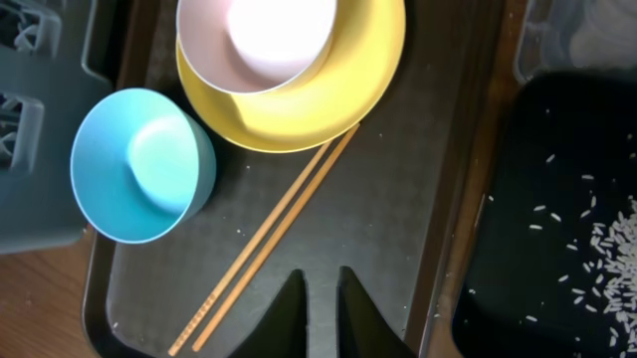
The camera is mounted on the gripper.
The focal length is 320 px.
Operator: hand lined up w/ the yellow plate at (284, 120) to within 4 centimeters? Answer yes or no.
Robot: Yes
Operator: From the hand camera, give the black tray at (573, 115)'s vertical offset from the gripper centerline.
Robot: Up 1.9 centimeters
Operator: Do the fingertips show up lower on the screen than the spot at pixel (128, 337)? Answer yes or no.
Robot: No
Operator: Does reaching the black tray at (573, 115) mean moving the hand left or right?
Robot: Right
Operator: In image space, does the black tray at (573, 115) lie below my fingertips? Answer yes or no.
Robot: No
